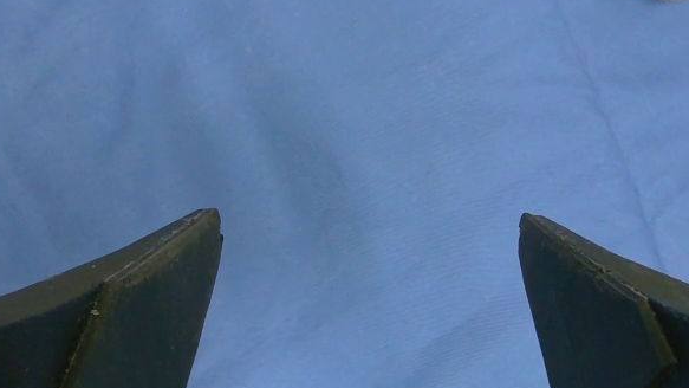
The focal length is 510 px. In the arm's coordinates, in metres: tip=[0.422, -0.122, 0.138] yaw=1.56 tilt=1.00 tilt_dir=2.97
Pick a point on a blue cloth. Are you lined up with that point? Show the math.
Blue cloth: pixel (364, 59)
Going straight down, the gripper lands at: (316, 222)
Error right in the picture: about 0.024 m
Error up in the picture: about 0.084 m
Picture right, in the arm's axes = (cos(yaw), sin(yaw)) = (cos(1.56), sin(1.56)) = (0.011, 1.000)
Picture up, in the arm's axes = (-sin(yaw), cos(yaw)) = (-1.000, 0.011)
Move = error right * picture right + error up * picture up = 0.024 * (0.011, 1.000) + 0.084 * (-1.000, 0.011) = (-0.084, 0.025) m
New position = tip + move = (0.422, -0.122) + (-0.084, 0.025) = (0.338, -0.097) m
Length of the move = sqrt((-0.084)^2 + 0.025^2) = 0.088 m
Lined up (within 0.02 m)? 0.088 >= 0.02, so no
